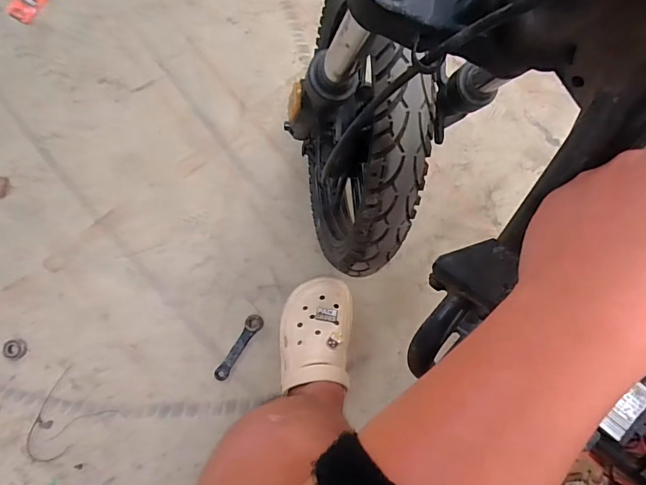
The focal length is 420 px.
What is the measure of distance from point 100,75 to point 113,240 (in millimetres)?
319

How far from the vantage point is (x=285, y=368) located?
2.174 ft

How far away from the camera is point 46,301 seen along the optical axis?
2.547ft

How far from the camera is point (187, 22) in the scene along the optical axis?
2.743 feet

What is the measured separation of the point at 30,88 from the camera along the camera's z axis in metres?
0.838

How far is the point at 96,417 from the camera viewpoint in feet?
2.314

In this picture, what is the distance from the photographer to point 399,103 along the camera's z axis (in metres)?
0.388

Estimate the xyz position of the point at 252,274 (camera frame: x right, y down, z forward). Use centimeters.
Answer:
(-12.3, 6.0, 75.2)

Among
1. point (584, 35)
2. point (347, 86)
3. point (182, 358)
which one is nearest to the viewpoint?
point (584, 35)

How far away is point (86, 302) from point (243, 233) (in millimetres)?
289

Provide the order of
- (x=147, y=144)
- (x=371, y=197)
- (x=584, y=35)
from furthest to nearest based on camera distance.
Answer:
1. (x=147, y=144)
2. (x=371, y=197)
3. (x=584, y=35)

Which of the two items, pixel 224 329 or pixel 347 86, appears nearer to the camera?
pixel 347 86

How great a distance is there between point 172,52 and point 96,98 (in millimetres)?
166

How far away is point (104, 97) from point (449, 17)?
782mm

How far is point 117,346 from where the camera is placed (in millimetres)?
742

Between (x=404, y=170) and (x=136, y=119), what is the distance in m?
0.608

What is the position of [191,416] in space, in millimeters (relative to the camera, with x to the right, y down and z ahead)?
(-219, 296, 705)

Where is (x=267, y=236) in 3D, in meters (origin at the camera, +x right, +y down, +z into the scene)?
(-0.097, -0.008, 0.759)

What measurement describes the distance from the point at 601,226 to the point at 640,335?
0.157 ft

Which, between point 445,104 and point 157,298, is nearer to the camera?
point 445,104

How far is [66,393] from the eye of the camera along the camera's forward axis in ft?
2.346

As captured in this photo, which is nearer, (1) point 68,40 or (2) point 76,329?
(2) point 76,329

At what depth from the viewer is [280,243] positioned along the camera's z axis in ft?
2.481
